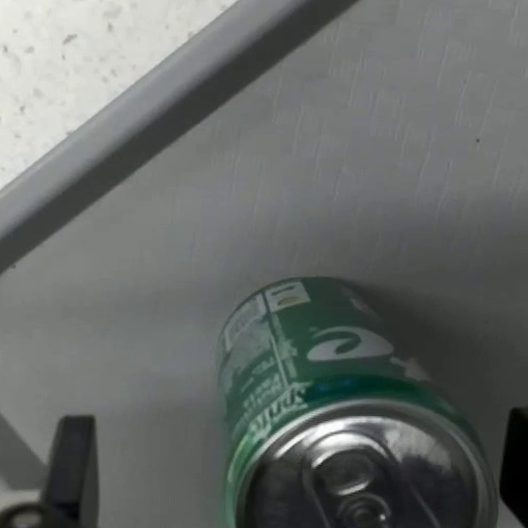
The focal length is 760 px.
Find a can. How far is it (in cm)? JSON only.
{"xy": [361, 491], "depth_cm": 15.6}
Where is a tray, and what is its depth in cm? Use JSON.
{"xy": [522, 156], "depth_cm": 23.2}
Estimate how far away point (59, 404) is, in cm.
26.5
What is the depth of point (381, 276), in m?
0.246
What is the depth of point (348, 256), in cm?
24.5
